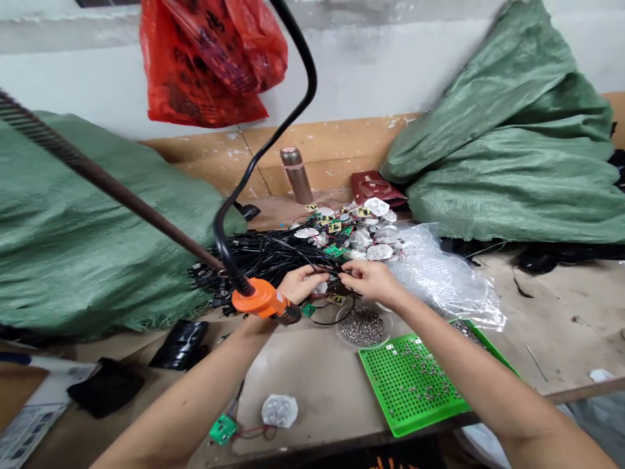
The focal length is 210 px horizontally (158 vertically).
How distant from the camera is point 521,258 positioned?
478mm

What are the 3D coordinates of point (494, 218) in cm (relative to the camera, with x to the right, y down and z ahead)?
(42.1, -4.8, 42.8)

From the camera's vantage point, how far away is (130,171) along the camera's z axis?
45.8 centimetres

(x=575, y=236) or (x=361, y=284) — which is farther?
(x=575, y=236)

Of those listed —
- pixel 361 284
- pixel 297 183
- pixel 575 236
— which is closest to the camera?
pixel 361 284

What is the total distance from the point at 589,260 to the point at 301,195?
2.910 ft

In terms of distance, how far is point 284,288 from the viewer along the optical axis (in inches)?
14.49

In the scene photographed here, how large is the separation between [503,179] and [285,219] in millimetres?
664

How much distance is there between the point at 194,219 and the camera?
1.699 feet

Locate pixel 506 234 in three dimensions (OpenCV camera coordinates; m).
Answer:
(0.457, 0.000, 0.434)

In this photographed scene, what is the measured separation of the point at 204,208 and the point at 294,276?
0.335 metres

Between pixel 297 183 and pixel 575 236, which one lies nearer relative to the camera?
pixel 575 236

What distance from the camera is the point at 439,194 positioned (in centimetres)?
51.3

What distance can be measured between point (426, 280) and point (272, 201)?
2.295 ft

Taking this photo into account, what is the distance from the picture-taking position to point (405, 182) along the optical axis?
0.668 meters

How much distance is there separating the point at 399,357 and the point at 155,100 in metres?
0.860

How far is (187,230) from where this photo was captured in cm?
49.9

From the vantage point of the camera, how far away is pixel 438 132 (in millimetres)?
491

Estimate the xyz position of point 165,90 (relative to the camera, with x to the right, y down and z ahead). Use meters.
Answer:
(-0.300, -0.395, 0.469)

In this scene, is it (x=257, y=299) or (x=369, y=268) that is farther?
(x=369, y=268)

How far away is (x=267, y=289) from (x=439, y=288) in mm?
386

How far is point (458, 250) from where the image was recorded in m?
0.546

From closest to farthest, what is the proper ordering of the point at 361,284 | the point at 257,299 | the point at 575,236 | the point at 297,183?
1. the point at 257,299
2. the point at 361,284
3. the point at 575,236
4. the point at 297,183
